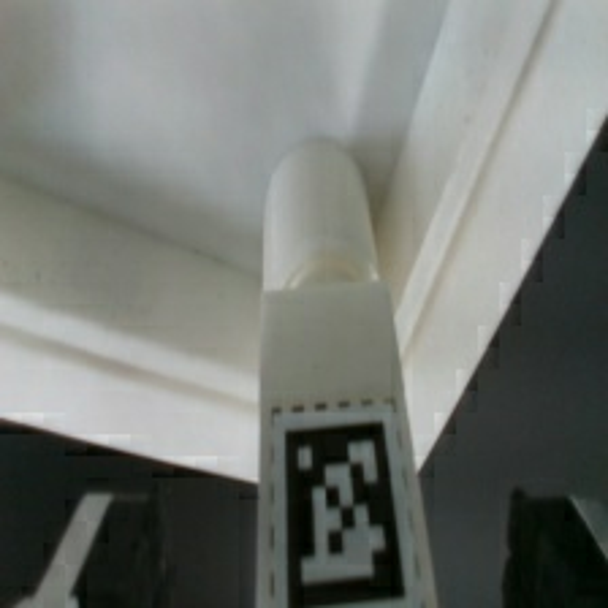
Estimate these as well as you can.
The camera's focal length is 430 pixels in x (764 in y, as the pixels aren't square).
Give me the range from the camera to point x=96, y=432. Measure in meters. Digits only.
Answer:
0.131
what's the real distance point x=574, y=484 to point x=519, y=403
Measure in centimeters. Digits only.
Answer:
5.7
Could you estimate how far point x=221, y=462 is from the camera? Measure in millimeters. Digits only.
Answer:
141
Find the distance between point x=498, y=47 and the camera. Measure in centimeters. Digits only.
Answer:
9.0
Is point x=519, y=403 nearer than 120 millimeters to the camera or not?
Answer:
nope
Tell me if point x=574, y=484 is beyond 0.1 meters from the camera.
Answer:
yep
